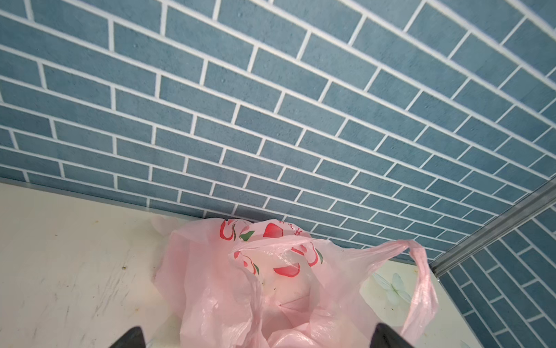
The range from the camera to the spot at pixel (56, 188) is 16.7 inches.
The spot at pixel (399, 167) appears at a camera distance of 20.8 inches.
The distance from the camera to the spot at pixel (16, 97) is 12.9 inches.
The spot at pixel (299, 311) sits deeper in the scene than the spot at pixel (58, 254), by 4.0 inches.
